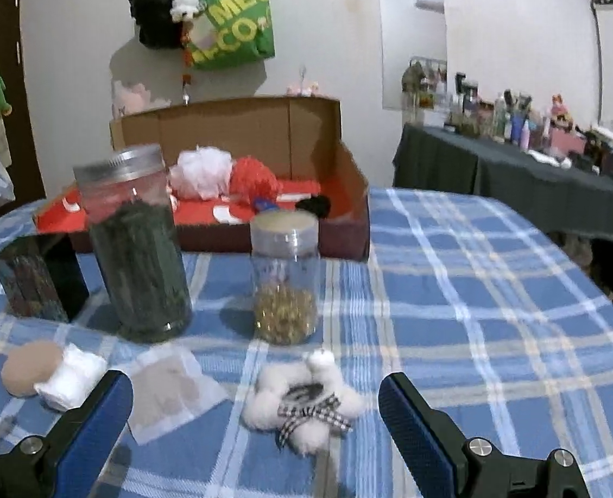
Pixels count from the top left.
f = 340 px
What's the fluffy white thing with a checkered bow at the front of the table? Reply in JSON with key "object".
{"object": "fluffy star-shaped ornament"}

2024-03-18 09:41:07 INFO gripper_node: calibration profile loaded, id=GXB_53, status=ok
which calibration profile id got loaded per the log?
The loaded profile id is GXB_53.

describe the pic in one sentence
A gripper's two fingers reach over a blue plaid tablecloth holding two jars, a fluffy white ornament, small wrapped items and an open box, with a cluttered dark-covered table behind.

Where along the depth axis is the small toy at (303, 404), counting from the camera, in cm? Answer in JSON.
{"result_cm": 15.4}

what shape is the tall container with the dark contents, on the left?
It's a cylinder.

